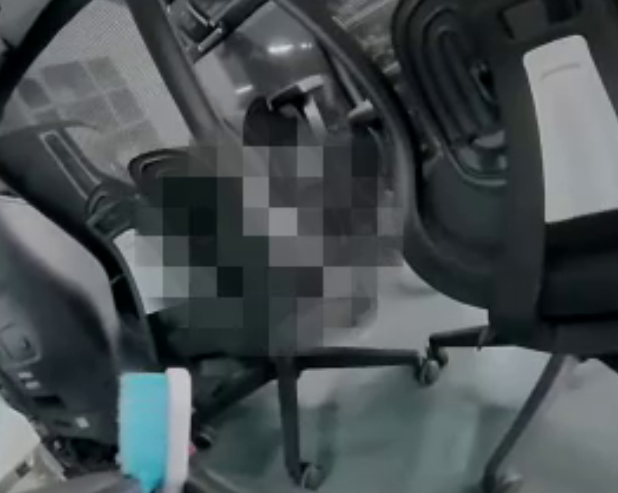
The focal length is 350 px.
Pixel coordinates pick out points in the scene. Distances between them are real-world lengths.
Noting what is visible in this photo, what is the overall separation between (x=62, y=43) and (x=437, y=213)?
570 mm

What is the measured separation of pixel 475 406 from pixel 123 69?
0.907m

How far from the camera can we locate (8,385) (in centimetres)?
83.8

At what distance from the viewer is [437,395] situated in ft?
2.666

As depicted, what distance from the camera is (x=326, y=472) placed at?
71.0 centimetres

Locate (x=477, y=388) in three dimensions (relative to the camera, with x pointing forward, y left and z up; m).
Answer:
(0.792, -0.392, -0.295)

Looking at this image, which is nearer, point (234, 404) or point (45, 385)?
point (45, 385)

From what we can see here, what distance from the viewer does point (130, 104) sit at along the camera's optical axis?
494 mm

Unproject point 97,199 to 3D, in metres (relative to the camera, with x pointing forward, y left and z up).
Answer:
(0.597, 0.386, 0.102)

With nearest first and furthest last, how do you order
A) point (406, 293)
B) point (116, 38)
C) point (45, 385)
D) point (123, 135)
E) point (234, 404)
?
point (116, 38) < point (123, 135) < point (45, 385) < point (234, 404) < point (406, 293)

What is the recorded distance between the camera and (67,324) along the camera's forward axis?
2.377 feet

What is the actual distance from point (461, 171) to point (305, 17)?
0.834ft

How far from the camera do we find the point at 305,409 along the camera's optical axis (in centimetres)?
89.3

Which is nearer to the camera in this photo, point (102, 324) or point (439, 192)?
point (439, 192)

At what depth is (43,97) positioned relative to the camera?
0.465 metres

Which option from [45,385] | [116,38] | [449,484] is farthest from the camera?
[45,385]

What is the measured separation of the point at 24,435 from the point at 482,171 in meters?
0.757

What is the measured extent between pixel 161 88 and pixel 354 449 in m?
0.790

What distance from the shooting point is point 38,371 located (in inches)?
28.98

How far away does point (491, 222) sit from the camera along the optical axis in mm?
447

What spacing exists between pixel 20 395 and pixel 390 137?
1229 mm

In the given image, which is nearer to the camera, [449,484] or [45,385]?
[449,484]

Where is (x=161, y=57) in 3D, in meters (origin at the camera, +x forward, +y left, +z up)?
(0.439, 0.179, 0.263)
